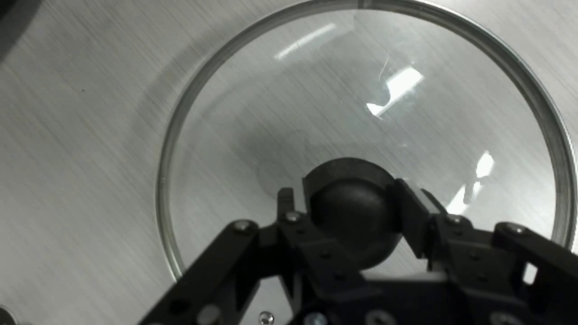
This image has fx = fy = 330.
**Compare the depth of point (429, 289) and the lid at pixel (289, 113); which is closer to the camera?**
Point (429, 289).

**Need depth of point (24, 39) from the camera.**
0.273 metres.

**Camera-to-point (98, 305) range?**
0.284 metres.

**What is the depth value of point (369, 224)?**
0.158 metres.

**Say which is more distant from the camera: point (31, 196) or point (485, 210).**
Point (31, 196).

